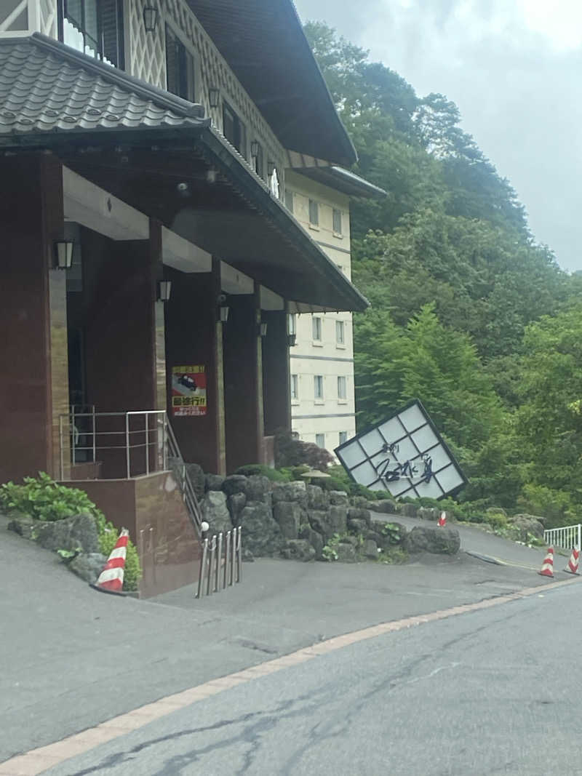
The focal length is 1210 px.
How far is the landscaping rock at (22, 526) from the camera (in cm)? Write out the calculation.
Opposite edges: (8, 521), (35, 535)
True size ≈ 32.8 cm
Size in the image = √((35 − 8)² + (535 − 521)²) = 30 px
Depth = focal length × true size ÷ size in the image = 1210 × 32.8 ÷ 30 = 1322.9 cm
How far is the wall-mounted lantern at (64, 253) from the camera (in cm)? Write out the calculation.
Opposite edges: (64, 240), (63, 270)
True size ≈ 35.3 cm
Size in the image = √((64 − 63)² + (270 − 240)²) = 30 px
Depth = focal length × true size ÷ size in the image = 1210 × 35.3 ÷ 30 = 1423.8 cm
